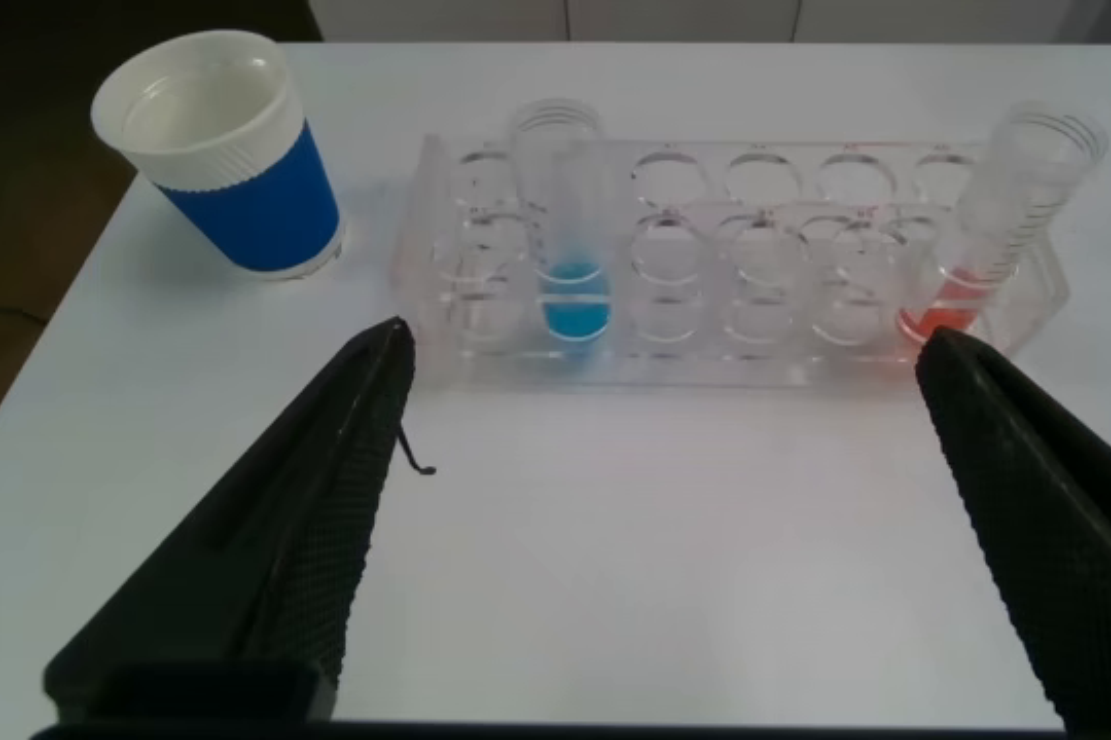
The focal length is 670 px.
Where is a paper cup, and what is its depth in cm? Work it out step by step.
Pixel: (196, 112)
Endpoints: (180, 209), (293, 87)
Apparent size = sqrt((293 - 180)**2 + (209 - 87)**2) = 166 px
Real size ~ 7.0 cm
Depth = focal length * real size / apparent size = 670 * 7.0 / 166 = 28.3 cm
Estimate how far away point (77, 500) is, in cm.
27.4
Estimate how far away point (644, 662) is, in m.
0.24
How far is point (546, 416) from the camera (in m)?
0.28
